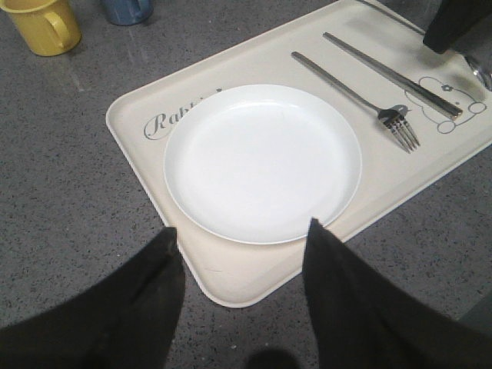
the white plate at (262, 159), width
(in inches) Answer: 7.2 in
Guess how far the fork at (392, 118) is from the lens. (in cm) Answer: 37.5 cm
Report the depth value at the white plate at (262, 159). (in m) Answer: 0.369 m
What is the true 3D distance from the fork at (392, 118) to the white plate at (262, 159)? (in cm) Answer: 13.5 cm
